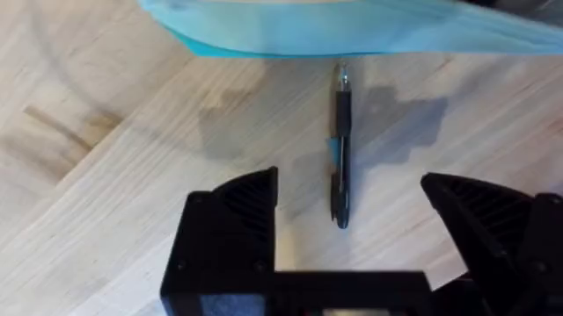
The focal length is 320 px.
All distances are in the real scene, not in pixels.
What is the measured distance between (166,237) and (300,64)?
7.11 inches

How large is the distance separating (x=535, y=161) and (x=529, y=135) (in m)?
0.031

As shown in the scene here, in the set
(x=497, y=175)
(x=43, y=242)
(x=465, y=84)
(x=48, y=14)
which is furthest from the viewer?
(x=497, y=175)

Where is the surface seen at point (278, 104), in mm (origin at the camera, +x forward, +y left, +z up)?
(230, 1, 41)

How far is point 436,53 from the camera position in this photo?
0.226m

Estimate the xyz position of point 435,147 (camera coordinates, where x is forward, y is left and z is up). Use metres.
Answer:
(0.262, -0.128, 0.011)

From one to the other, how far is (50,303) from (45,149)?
16.2 centimetres

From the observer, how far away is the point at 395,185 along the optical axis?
0.276m

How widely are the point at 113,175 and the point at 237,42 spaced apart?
14.4cm

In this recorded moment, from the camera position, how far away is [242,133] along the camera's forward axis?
9.34 inches

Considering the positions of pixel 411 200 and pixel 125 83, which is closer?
pixel 125 83

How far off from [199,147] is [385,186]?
15.9 centimetres

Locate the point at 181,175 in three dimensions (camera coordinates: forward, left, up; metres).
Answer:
(0.247, 0.075, -0.011)

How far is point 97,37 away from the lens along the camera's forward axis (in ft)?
0.648

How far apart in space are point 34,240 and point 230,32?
237 millimetres

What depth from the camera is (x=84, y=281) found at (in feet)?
0.940

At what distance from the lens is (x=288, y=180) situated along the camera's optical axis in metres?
0.260

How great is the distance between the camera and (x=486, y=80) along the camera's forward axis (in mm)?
240

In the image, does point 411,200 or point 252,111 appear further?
point 411,200

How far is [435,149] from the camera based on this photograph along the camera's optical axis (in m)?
0.263

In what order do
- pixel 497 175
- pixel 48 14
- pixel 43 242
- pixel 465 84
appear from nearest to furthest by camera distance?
1. pixel 48 14
2. pixel 465 84
3. pixel 43 242
4. pixel 497 175

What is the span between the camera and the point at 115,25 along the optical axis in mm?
196

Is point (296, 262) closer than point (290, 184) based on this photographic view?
No
